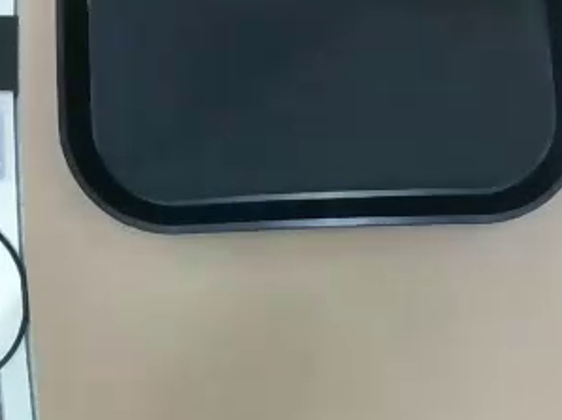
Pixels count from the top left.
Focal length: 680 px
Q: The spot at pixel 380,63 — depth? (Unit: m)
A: It's about 0.335 m away.
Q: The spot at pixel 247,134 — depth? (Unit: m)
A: It's about 0.337 m away.
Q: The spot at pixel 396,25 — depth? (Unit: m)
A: It's about 0.335 m away.
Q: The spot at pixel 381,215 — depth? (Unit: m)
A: It's about 0.329 m away.
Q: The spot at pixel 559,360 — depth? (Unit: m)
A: It's about 0.334 m away.
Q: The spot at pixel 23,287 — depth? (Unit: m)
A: It's about 0.484 m away.
